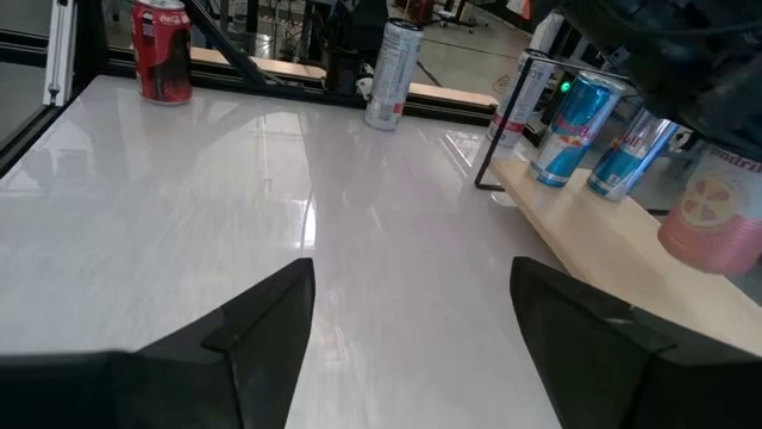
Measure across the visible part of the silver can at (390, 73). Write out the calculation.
True size ≈ 5.7 cm
Edges: (375, 69), (411, 80)
Apparent size = √((411 - 375)² + (80 - 69)²) = 38 px
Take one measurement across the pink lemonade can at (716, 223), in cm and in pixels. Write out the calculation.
True size ≈ 9.3 cm
Edges: (699, 270), (740, 158)
Apparent size = √((740 - 699)² + (270 - 158)²) = 119 px
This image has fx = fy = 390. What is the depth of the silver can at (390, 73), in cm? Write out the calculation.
Depth = focal length × true size / apparent size = 390 × 5.7 / 38 = 58.5 cm
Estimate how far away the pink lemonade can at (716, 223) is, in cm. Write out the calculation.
Depth = focal length × true size / apparent size = 390 × 9.3 / 119 = 30.5 cm
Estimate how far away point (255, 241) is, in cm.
35.9
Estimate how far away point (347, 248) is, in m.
0.381
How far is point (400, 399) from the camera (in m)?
0.270
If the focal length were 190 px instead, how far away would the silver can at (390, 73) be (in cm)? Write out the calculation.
Depth = focal length × true size / apparent size = 190 × 5.7 / 38 = 28.5 cm
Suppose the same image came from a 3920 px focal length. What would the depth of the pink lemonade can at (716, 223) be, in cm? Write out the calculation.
Depth = focal length × true size / apparent size = 3920 × 9.3 / 119 = 306.4 cm
